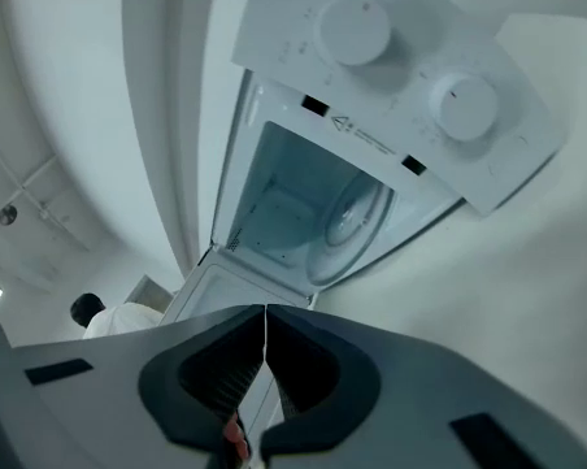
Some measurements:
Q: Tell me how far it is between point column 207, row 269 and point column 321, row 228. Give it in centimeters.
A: Approximately 28 cm.
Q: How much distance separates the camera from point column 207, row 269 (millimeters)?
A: Around 353 mm.
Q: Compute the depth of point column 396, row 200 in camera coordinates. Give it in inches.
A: I'd estimate 9 in.
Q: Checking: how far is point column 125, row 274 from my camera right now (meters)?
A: About 2.33 m from the camera.
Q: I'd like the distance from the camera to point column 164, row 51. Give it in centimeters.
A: I'd say 37 cm.
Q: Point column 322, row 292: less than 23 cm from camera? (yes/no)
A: No
